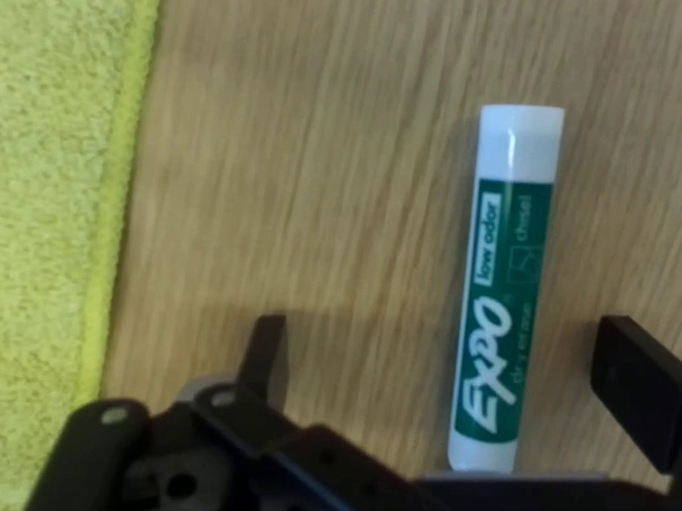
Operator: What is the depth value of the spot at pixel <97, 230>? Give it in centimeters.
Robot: Roughly 14.7 cm from the viewpoint.
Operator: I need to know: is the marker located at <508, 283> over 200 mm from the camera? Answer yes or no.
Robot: No
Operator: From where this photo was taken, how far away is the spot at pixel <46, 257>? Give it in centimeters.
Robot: 14.9 cm, roughly.
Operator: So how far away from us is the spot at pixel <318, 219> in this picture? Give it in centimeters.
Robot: That's 15.5 cm.
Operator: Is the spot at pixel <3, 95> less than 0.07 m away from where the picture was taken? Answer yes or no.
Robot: No
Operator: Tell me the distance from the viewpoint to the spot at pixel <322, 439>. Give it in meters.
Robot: Depth: 0.096 m.
